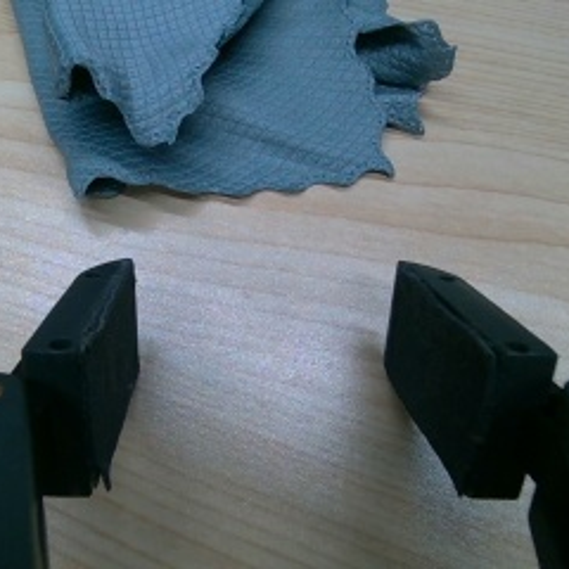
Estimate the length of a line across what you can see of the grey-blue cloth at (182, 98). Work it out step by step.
True span ≈ 10.3 cm
Endpoints: (39, 98), (416, 98)
Span in pixels = 416 - 39 = 377 px
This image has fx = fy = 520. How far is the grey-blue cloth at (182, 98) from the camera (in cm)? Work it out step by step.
Distance from the camera = focal length · true span / span in pixels = 520 · 10.3 / 377 = 14.2 cm
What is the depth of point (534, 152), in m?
0.137
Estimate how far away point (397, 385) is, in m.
0.103
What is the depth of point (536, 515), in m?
0.067
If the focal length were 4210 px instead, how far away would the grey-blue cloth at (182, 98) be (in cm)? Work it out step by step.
Distance from the camera = focal length · true span / span in pixels = 4210 · 10.3 / 377 = 115.0 cm
